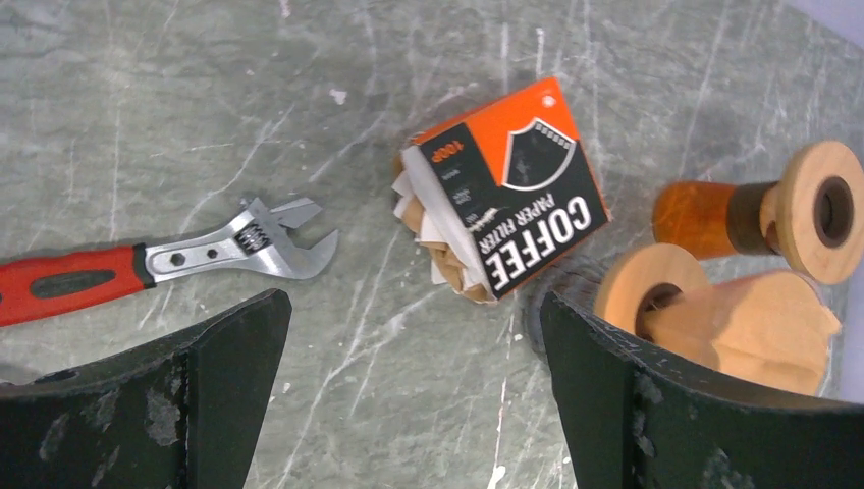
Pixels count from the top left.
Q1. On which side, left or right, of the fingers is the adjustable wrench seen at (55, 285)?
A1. left

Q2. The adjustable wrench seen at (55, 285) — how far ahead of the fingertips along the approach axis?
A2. 6.1 cm

